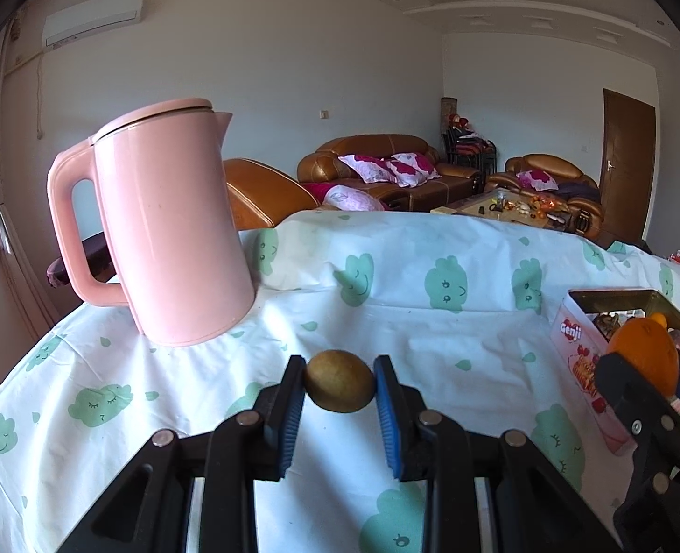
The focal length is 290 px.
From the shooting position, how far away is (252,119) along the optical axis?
2.072 m

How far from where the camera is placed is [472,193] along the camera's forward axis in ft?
10.070

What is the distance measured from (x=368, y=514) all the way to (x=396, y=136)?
3.464m

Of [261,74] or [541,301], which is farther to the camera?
[261,74]

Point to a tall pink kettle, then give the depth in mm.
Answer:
[165,225], 198 mm

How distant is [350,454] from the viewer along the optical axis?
0.142 m

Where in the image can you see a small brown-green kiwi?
[339, 381]

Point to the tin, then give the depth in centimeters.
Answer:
[576,332], 17.5 centimeters

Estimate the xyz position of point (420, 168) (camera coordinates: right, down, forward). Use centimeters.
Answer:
(84.2, -113.9, 276.4)

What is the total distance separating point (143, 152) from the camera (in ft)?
0.545

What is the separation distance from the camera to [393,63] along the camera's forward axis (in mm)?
2876

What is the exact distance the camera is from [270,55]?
1920 mm

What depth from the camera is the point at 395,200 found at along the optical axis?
2.101 m

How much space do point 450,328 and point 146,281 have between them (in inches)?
10.76

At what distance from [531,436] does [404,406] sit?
134 mm

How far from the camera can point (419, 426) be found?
7.2cm

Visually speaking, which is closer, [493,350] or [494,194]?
[493,350]

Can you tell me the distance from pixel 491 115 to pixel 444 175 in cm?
167.3

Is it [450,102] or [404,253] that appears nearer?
[404,253]

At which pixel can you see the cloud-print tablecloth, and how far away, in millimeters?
(394,309), 268 millimeters

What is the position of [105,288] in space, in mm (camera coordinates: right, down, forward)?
(-237, 8, 216)
